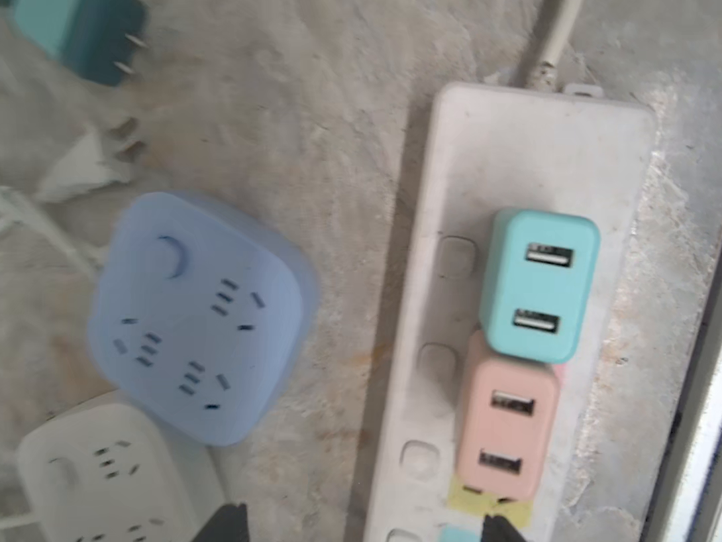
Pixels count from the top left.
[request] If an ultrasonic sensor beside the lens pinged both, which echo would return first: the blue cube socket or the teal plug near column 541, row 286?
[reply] the teal plug
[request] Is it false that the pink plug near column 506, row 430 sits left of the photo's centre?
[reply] yes
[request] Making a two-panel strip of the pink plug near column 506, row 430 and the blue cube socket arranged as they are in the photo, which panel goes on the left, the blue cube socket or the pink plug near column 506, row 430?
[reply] the blue cube socket
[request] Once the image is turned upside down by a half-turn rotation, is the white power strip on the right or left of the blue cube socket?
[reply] left
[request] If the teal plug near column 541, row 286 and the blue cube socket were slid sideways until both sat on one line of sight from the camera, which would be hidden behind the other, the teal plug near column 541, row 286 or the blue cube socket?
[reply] the blue cube socket
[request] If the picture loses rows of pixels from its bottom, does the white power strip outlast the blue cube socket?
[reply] yes
